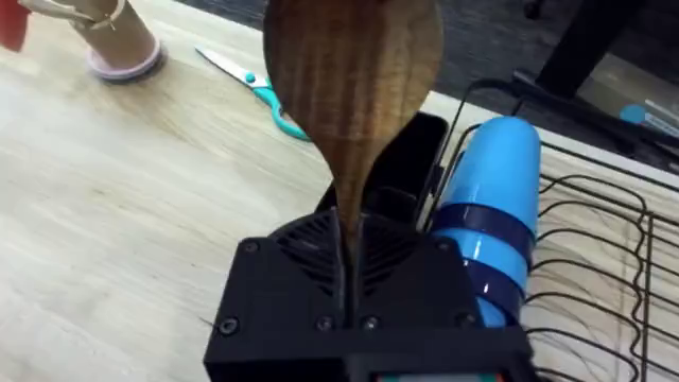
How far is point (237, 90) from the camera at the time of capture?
0.429 meters

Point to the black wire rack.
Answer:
(605, 264)

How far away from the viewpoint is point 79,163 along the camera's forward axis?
0.376m

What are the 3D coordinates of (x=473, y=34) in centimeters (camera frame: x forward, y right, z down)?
(190.6, 63.5, -74.3)

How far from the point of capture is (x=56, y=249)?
33.3cm

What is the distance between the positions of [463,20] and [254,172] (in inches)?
74.96

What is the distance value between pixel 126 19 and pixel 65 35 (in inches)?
5.44

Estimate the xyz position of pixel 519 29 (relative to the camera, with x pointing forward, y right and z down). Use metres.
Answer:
(1.927, 0.870, -0.778)

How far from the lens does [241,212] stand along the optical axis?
356mm

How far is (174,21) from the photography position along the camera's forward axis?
48.0cm

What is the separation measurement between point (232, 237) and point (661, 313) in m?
0.369

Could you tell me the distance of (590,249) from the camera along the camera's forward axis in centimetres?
34.9

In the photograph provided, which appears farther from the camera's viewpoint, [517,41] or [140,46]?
[517,41]

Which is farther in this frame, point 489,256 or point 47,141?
point 47,141

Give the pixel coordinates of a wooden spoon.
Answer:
(352, 90)

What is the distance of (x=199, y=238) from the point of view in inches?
13.48

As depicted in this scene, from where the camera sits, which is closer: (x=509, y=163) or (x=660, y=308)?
(x=509, y=163)

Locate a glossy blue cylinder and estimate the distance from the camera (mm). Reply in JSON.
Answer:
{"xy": [493, 202], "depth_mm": 264}

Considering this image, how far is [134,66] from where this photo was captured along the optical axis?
1.381ft

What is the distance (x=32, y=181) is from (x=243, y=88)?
0.720 ft
